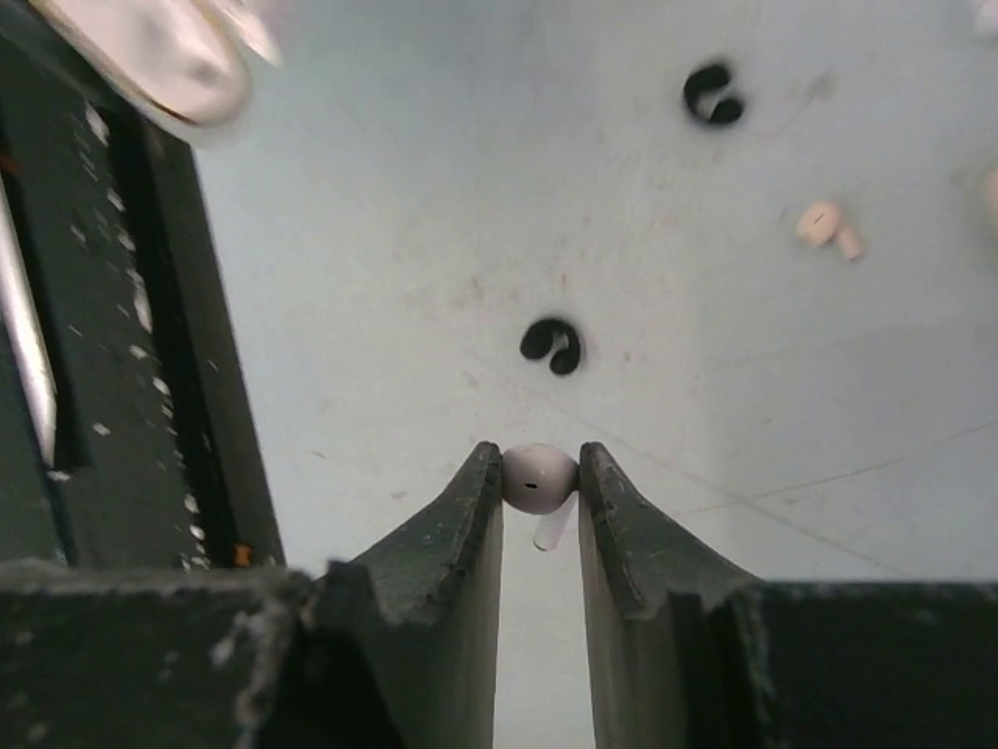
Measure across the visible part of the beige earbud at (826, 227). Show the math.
Real size ≈ 3.0 cm
Edge pixels: (804, 214), (863, 249)
Size in pixels = √((863 - 804)² + (249 - 214)²) = 69 px
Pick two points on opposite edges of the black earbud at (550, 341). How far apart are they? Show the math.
Real size ≈ 2.6 cm
Edge pixels: (527, 329), (581, 358)
Size in pixels = √((581 - 527)² + (358 - 329)²) = 61 px
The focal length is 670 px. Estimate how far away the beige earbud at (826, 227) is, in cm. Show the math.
Distance from the camera = focal length · real size / size in pixels = 670 · 3.0 / 69 = 29.1 cm
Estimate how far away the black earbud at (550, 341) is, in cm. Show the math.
Distance from the camera = focal length · real size / size in pixels = 670 · 2.6 / 61 = 28.6 cm
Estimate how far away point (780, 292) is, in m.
0.293
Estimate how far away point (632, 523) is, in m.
0.097
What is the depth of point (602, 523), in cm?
9.7
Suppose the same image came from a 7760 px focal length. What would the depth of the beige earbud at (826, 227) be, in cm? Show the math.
Distance from the camera = focal length · real size / size in pixels = 7760 · 3.0 / 69 = 337.4 cm
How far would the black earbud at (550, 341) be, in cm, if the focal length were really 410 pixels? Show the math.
Distance from the camera = focal length · real size / size in pixels = 410 · 2.6 / 61 = 17.5 cm
